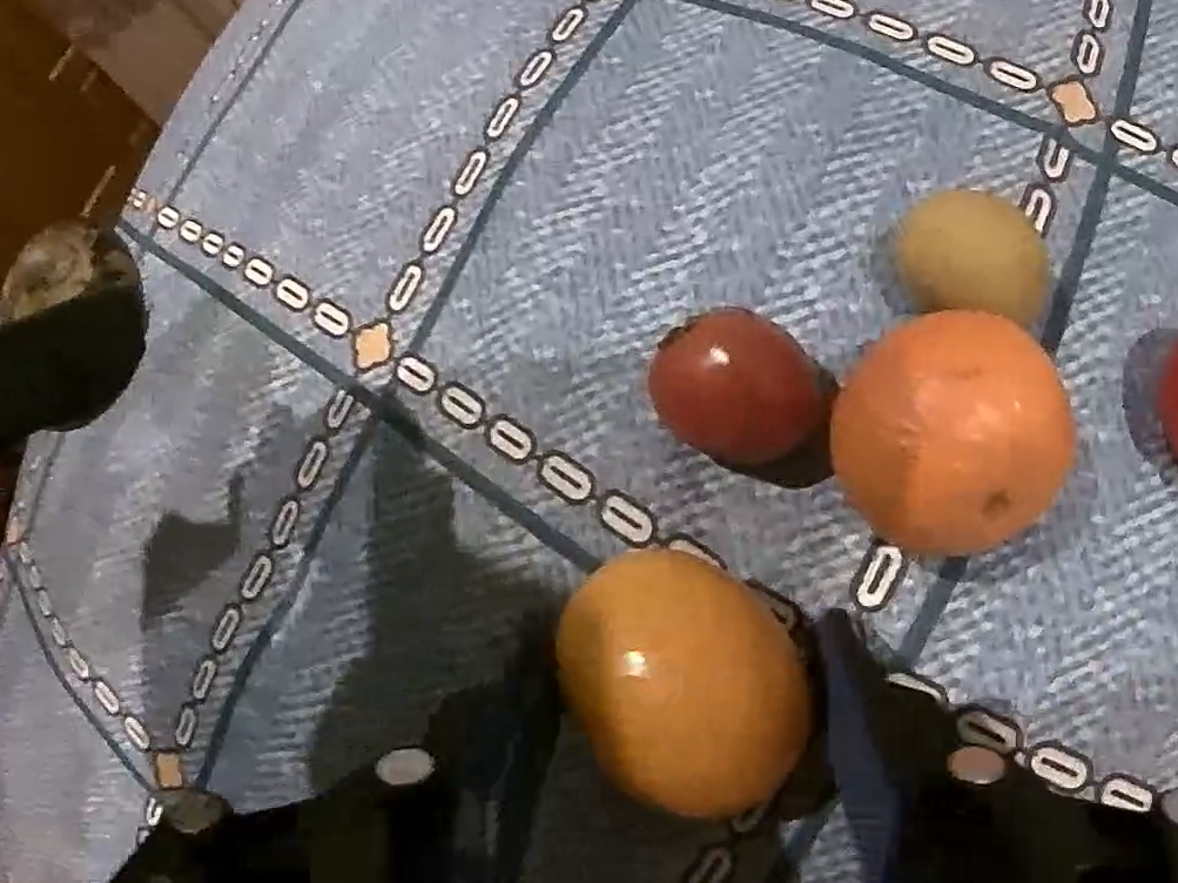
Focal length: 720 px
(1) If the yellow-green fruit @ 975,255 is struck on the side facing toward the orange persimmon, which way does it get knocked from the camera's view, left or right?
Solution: Right.
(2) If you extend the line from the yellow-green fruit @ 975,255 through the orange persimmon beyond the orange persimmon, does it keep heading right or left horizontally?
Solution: Left.
